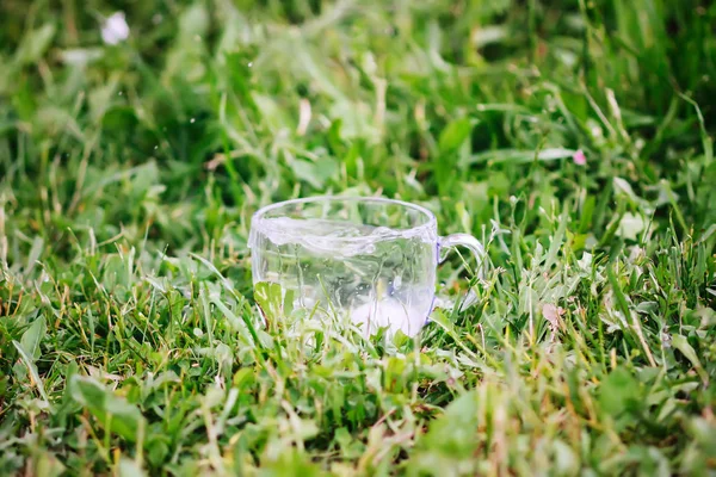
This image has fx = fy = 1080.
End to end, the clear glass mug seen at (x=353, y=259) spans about 11.4 cm.
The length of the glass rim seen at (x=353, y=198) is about 8.7 cm.
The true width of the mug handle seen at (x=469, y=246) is 2.2 cm.
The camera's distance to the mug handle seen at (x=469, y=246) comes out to 52.8 cm.
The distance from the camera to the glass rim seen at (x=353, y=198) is 57.0 cm.
